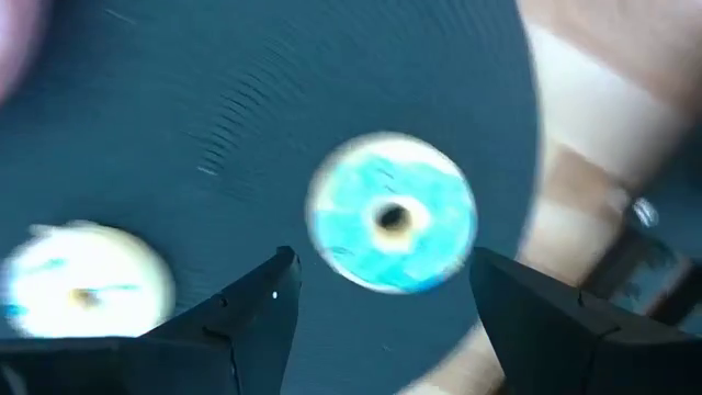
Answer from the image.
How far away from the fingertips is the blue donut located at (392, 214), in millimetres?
approximately 76 mm
